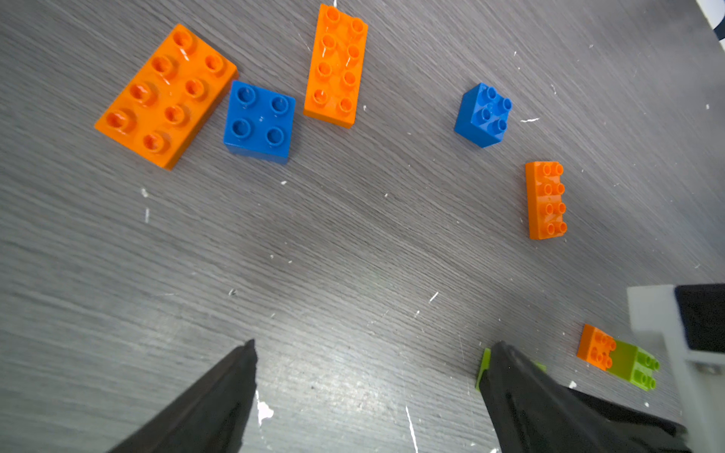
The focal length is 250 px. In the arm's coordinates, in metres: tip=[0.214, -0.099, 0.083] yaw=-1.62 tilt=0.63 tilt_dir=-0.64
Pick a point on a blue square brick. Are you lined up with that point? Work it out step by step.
Blue square brick: at (258, 122)
Where the gripper would land if it went straight down: (327, 308)
Offset right in the image ≈ -0.040 m
Offset up in the image ≈ 0.099 m
Image right, in the arm's axes = (cos(yaw), sin(yaw)) = (cos(-1.62), sin(-1.62)) = (-0.049, -0.999)
Image up, in the arm's axes = (-sin(yaw), cos(yaw)) = (0.999, -0.049)
Move = offset right × image right + offset up × image up = -0.040 × (-0.049, -0.999) + 0.099 × (0.999, -0.049) = (0.101, 0.035) m
Target = tip + move = (0.214, -0.099) + (0.101, 0.035) = (0.315, -0.064) m
Length of the move = √(0.101² + 0.035²) = 0.107 m
Lined up (within 0.02 m)? 0.107 ≥ 0.02, so no
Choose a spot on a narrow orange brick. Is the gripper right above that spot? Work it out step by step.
Narrow orange brick: at (335, 65)
Where the gripper would land if it went straight down: (327, 308)
Offset right in the image ≈ 0.002 m
Offset up in the image ≈ 0.141 m
Image right, in the arm's axes = (cos(yaw), sin(yaw)) = (cos(-1.62), sin(-1.62)) = (-0.049, -0.999)
Image up, in the arm's axes = (-sin(yaw), cos(yaw)) = (0.999, -0.049)
Move = offset right × image right + offset up × image up = 0.002 × (-0.049, -0.999) + 0.141 × (0.999, -0.049) = (0.141, -0.009) m
Target = tip + move = (0.214, -0.099) + (0.141, -0.009) = (0.355, -0.108) m
Length of the move = √(0.141² + (-0.009)²) = 0.141 m
Lined up (within 0.02 m)? 0.141 ≥ 0.02, so no
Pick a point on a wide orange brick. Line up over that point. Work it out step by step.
Wide orange brick: at (165, 96)
Where the gripper would land if it went straight down: (327, 308)
Offset right in the image ≈ -0.083 m
Offset up in the image ≈ 0.109 m
Image right, in the arm's axes = (cos(yaw), sin(yaw)) = (cos(-1.62), sin(-1.62)) = (-0.049, -0.999)
Image up, in the arm's axes = (-sin(yaw), cos(yaw)) = (0.999, -0.049)
Move = offset right × image right + offset up × image up = -0.083 × (-0.049, -0.999) + 0.109 × (0.999, -0.049) = (0.113, 0.078) m
Target = tip + move = (0.214, -0.099) + (0.113, 0.078) = (0.327, -0.021) m
Length of the move = √(0.113² + 0.078²) = 0.137 m
Lined up before moving (within 0.02 m)? 0.137 ≥ 0.02, so no
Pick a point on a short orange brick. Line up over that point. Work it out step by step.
Short orange brick: at (546, 200)
Where the gripper would land if it went straight down: (327, 308)
Offset right in the image ≈ 0.189 m
Offset up in the image ≈ 0.069 m
Image right, in the arm's axes = (cos(yaw), sin(yaw)) = (cos(-1.62), sin(-1.62)) = (-0.049, -0.999)
Image up, in the arm's axes = (-sin(yaw), cos(yaw)) = (0.999, -0.049)
Move = offset right × image right + offset up × image up = 0.189 × (-0.049, -0.999) + 0.069 × (0.999, -0.049) = (0.060, -0.192) m
Target = tip + move = (0.214, -0.099) + (0.060, -0.192) = (0.274, -0.291) m
Length of the move = √(0.060² + (-0.192)²) = 0.201 m
Lined up before moving (within 0.02 m)? 0.201 ≥ 0.02, so no
